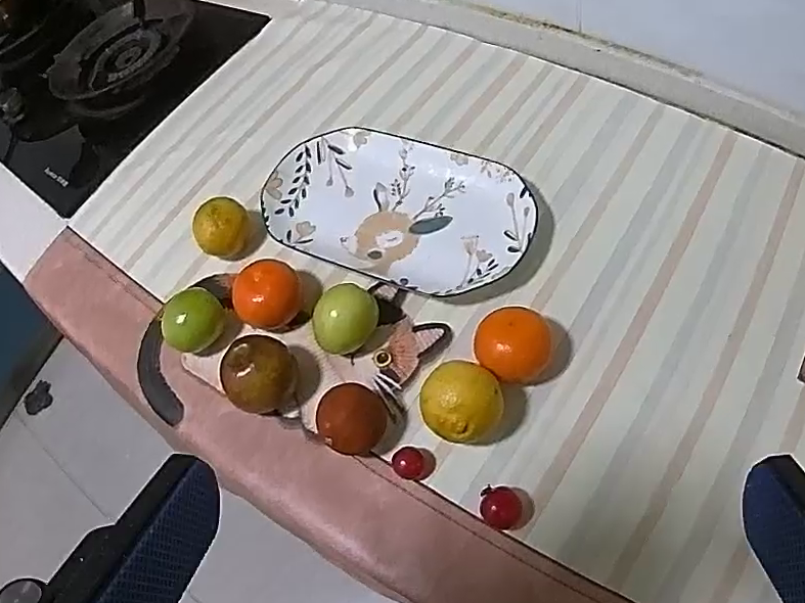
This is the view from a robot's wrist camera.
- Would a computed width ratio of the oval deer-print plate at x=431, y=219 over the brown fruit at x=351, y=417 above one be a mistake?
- no
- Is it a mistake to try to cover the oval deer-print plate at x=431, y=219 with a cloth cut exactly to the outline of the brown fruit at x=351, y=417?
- yes
